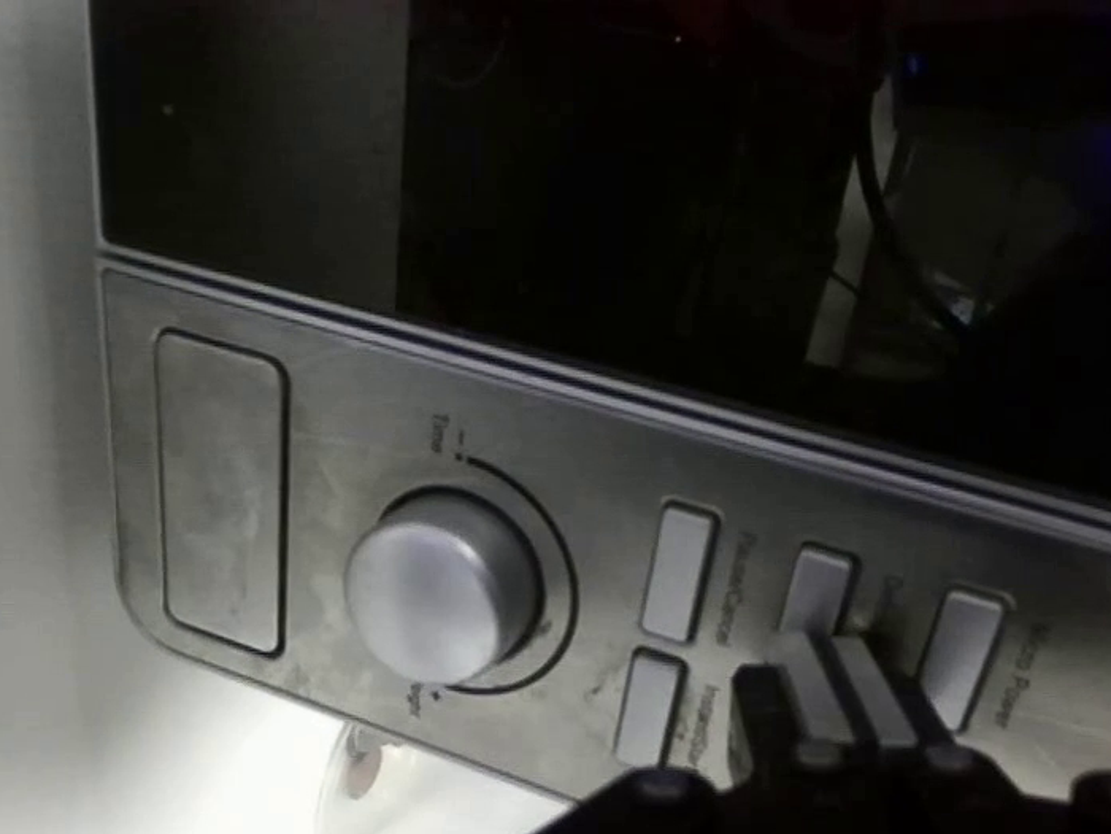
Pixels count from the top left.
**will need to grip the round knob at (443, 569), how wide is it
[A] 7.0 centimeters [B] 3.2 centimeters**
[B] 3.2 centimeters

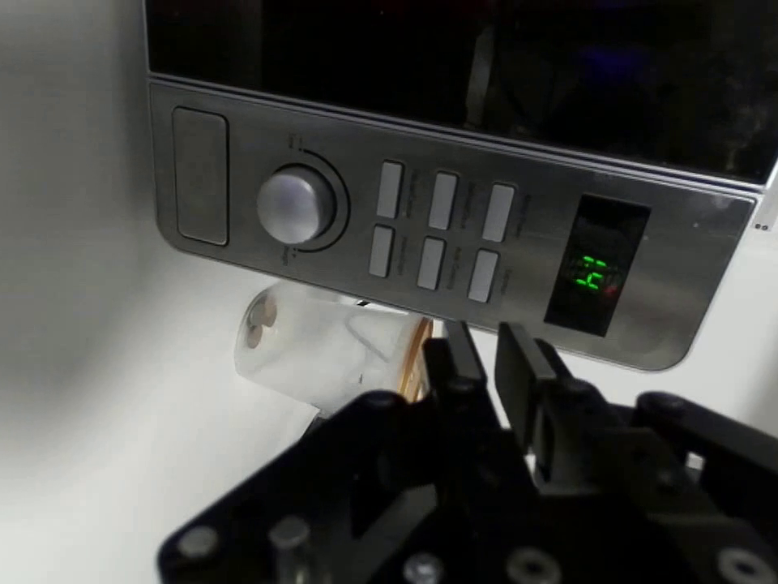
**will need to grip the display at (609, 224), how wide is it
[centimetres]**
2.4 centimeters

